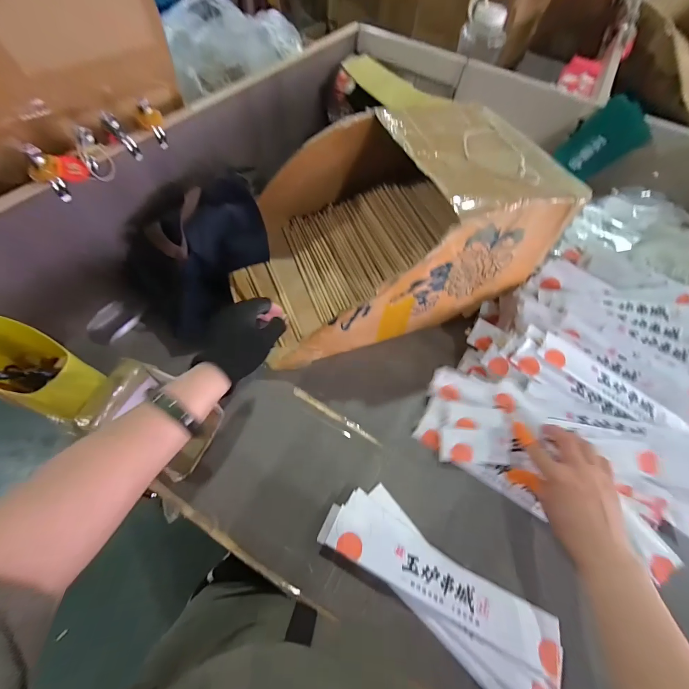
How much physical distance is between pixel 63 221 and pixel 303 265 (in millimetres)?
339

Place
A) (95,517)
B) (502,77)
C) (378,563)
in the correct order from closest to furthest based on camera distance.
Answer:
(95,517)
(378,563)
(502,77)

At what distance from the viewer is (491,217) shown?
39.3 cm

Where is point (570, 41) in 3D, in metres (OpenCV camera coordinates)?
(0.889, -1.194, 1.229)

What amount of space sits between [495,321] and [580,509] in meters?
0.295

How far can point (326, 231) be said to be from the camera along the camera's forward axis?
1.949 ft

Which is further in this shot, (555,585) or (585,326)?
(585,326)

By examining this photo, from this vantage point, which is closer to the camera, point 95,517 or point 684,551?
point 95,517

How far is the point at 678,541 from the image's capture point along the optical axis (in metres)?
0.418

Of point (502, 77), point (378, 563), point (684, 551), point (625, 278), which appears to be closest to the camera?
point (378, 563)

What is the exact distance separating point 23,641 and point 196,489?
203 millimetres

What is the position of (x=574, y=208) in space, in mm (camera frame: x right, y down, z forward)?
(306, -182, 416)

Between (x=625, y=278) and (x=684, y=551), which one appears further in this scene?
(x=625, y=278)

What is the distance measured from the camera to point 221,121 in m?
0.540

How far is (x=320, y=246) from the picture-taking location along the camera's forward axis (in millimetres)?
585

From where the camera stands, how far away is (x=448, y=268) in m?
0.449

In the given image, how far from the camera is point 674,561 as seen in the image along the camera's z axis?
0.363m

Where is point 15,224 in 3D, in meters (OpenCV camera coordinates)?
(-0.397, -0.145, 0.377)

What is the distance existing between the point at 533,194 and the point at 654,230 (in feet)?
1.420

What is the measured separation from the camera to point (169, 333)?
48.4cm

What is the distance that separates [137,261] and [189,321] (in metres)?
0.127

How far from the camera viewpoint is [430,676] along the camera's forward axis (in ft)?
1.073

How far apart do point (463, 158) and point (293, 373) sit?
414 mm
